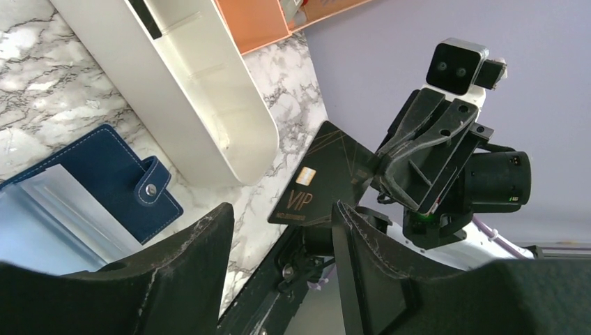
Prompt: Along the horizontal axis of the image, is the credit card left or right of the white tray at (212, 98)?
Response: right

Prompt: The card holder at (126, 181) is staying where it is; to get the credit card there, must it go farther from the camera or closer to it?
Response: farther

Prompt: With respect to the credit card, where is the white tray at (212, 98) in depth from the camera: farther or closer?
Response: farther

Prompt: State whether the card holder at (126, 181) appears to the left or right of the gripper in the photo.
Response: left

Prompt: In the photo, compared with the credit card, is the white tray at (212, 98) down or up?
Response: up

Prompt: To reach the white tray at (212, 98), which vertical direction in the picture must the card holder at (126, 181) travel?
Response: up

